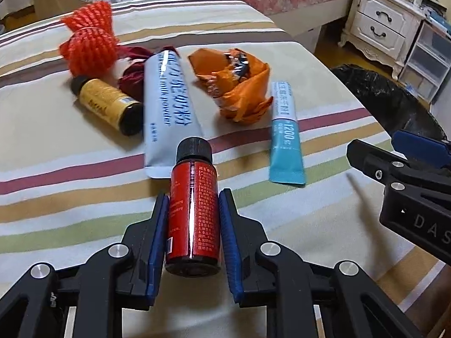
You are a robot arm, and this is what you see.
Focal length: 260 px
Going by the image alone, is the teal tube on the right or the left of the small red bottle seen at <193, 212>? right
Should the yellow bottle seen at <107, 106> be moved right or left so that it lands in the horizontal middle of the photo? right
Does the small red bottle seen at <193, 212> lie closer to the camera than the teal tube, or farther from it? closer
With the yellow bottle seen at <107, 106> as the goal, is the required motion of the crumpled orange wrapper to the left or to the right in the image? left
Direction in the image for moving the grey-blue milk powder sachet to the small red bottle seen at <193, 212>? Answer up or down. down
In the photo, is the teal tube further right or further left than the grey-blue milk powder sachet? right
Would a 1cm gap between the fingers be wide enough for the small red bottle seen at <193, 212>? no
